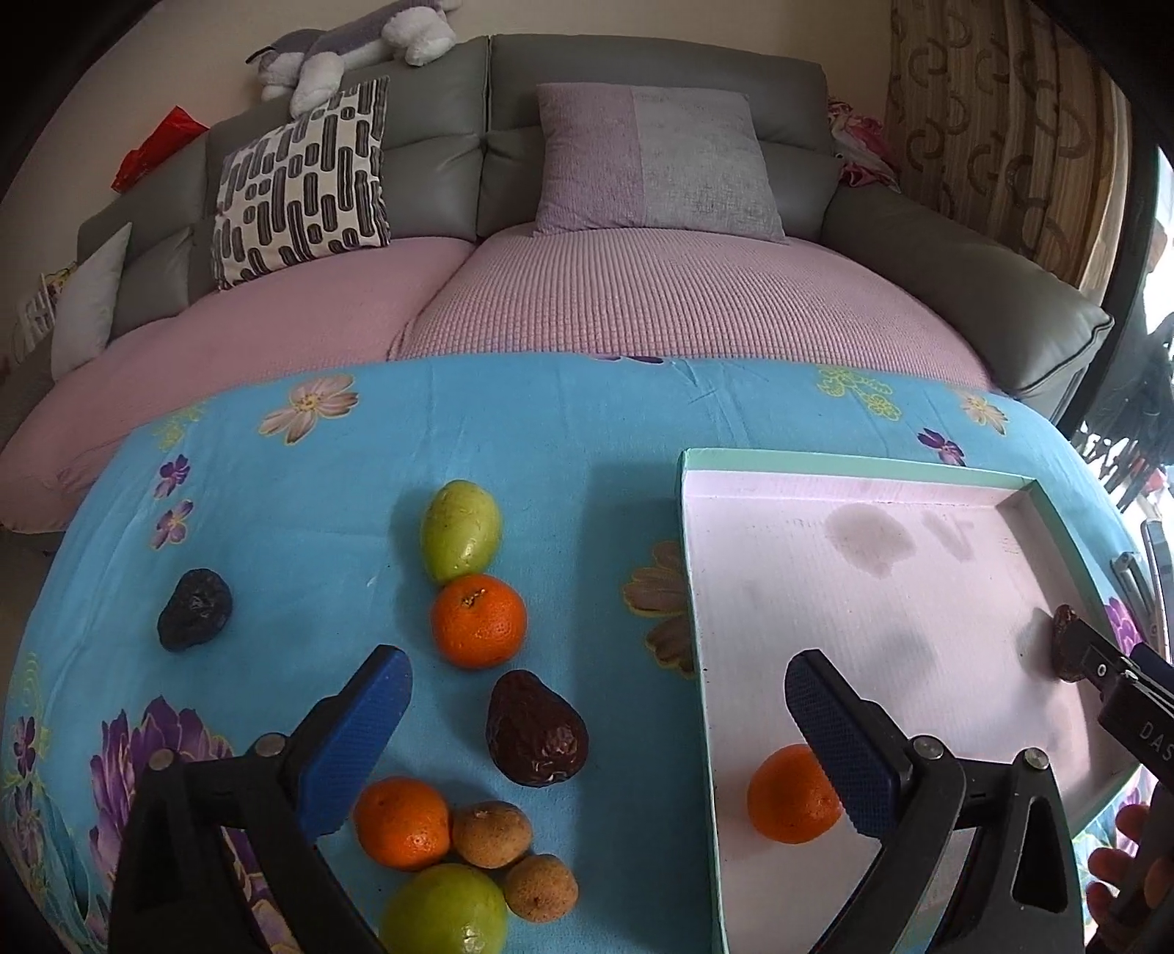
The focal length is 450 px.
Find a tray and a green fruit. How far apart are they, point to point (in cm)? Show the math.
Tray: pixel (927, 577), depth ≈ 19.6 cm
Green fruit: pixel (462, 518), depth ≈ 18.8 cm
Offset in the image plane ≈ 24.0 cm
Depth offset = 19.6 − 18.8 = 0.8 cm
Total distance = √(offset in the image plane² + depth offset²) = √(24.0² + 0.8²) = 24.0 cm
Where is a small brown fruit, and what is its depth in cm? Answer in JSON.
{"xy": [491, 833], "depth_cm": 11.3}
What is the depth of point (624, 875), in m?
0.119
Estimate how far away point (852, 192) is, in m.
0.657
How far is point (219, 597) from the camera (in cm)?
16.8
